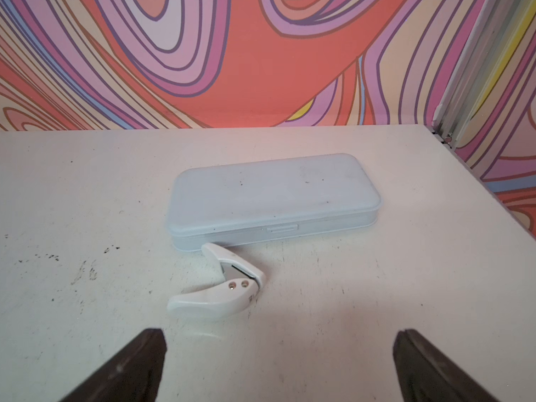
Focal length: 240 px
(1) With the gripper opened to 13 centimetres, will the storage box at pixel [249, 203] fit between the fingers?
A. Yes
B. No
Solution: A. Yes
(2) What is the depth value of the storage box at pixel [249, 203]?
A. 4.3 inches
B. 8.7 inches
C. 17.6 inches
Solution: B. 8.7 inches
